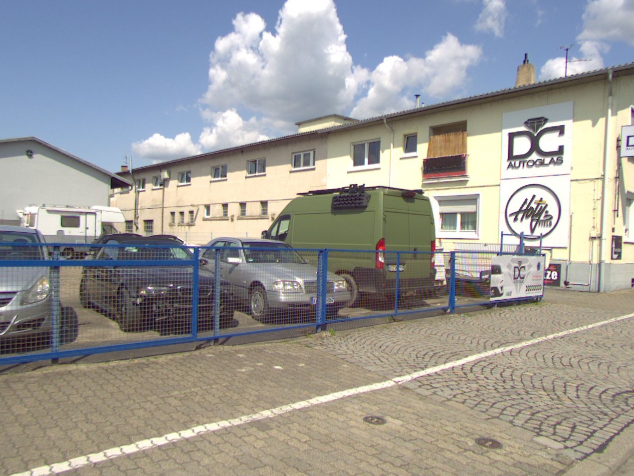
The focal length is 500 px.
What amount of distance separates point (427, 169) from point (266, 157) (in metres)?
11.5

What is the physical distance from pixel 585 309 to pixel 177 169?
1248 inches

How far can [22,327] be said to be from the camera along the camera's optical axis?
5302 millimetres

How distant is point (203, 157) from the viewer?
35.4m

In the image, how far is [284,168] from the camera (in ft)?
96.3

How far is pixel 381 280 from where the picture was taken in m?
10.2

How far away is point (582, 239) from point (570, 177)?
2.16 metres

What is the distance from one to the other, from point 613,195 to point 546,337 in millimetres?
11751

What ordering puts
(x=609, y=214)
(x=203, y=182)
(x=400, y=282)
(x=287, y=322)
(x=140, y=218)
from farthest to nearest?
(x=140, y=218)
(x=203, y=182)
(x=609, y=214)
(x=400, y=282)
(x=287, y=322)

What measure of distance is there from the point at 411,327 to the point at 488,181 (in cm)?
1371

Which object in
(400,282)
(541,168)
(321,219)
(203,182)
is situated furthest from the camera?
(203,182)

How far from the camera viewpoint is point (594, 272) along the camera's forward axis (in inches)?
710

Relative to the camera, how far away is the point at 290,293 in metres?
8.20

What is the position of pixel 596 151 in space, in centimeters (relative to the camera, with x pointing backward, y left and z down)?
(-1815, -956, -287)

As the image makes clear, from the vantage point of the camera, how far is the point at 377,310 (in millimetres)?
10272

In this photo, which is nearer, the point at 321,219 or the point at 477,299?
the point at 321,219

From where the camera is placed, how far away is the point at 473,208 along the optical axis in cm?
2140

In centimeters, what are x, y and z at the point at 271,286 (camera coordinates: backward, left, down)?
(-840, 79, 79)

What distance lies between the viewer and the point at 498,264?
11.9 m

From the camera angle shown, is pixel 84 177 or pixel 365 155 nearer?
pixel 365 155

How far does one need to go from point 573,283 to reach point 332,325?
13372 mm

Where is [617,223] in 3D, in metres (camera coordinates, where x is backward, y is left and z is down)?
(-17.86, -10.12, -0.47)

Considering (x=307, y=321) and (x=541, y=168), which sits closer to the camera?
(x=307, y=321)
